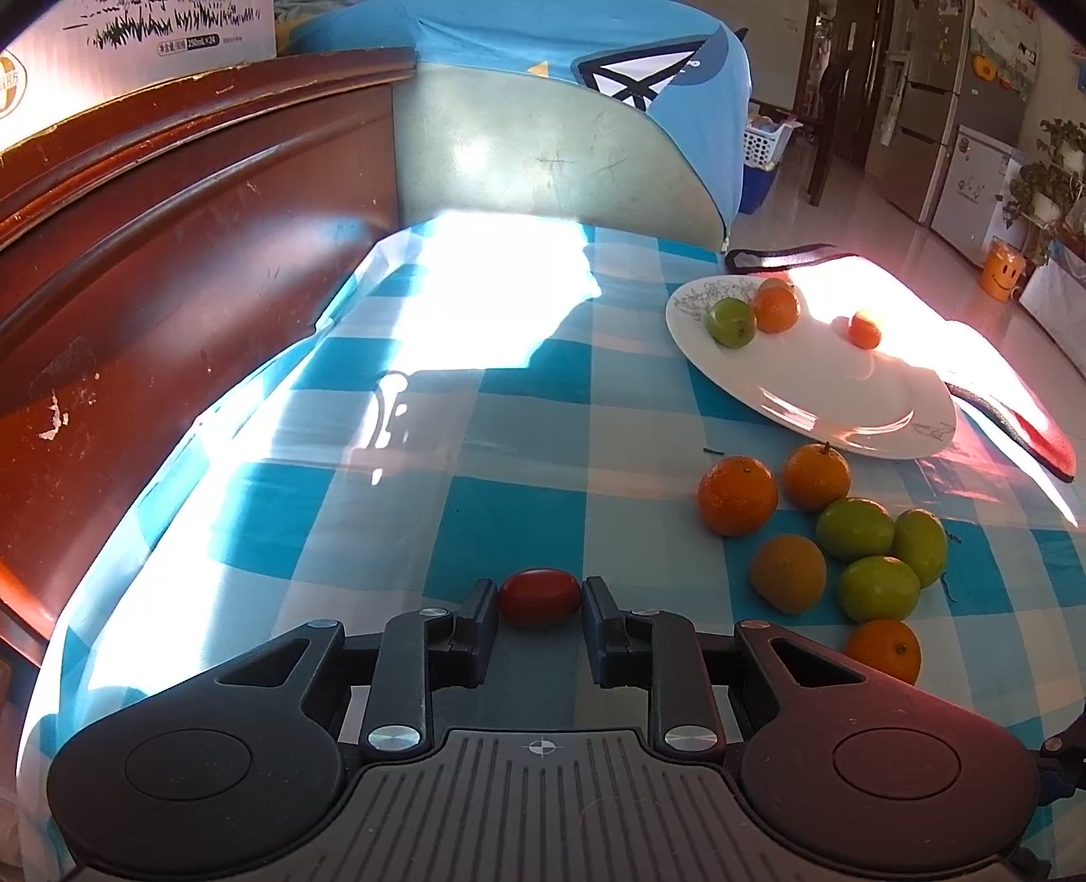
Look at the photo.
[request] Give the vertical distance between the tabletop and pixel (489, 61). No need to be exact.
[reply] Relative to the tabletop, the height of pixel (489, 61) is 160 millimeters.
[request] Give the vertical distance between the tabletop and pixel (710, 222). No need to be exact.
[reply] Relative to the tabletop, the height of pixel (710, 222) is 24 millimeters.
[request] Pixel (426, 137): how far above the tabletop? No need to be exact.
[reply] Pixel (426, 137) is 87 millimeters above the tabletop.
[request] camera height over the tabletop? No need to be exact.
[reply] The camera is 156 millimeters above the tabletop.
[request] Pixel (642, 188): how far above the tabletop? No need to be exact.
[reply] Pixel (642, 188) is 48 millimeters above the tabletop.
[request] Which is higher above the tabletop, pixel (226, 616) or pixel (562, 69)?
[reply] The one that's higher is pixel (562, 69).
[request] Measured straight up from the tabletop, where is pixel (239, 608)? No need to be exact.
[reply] Relative to the tabletop, the height of pixel (239, 608) is 0 millimeters.
